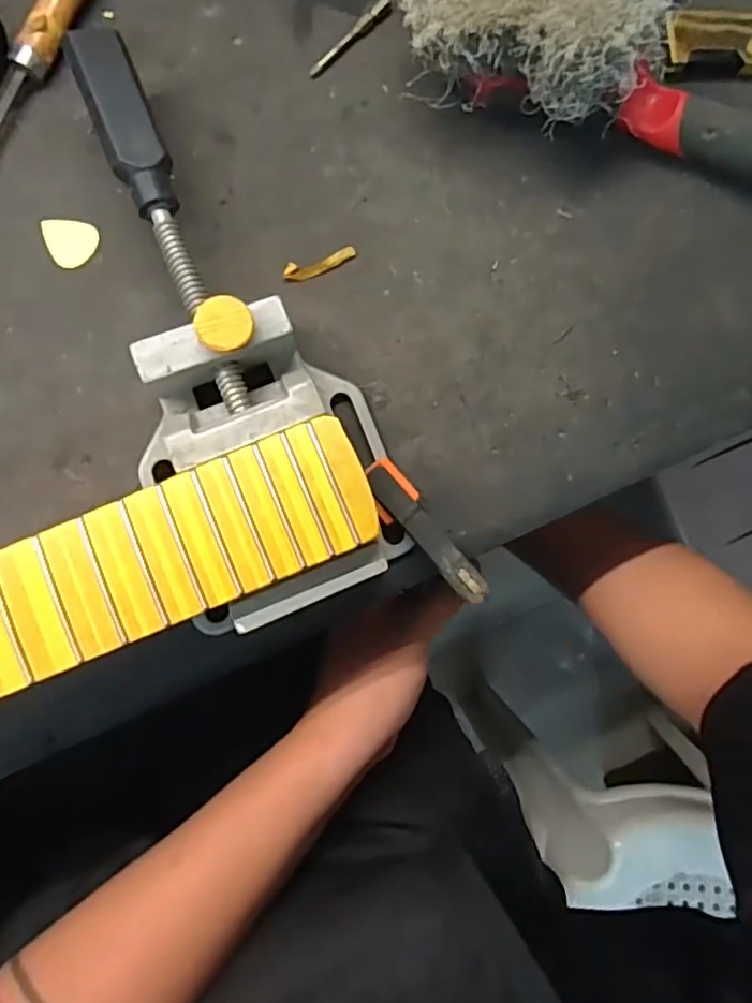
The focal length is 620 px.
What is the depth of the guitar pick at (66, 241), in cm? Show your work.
Endpoints: (41, 236), (100, 236)
Actual size ≈ 3.0 cm
Size in pixels = 100 − 41 = 59 px
Distance = focal length × actual size / size in pixels = 620 × 3.0 / 59 = 31.5 cm
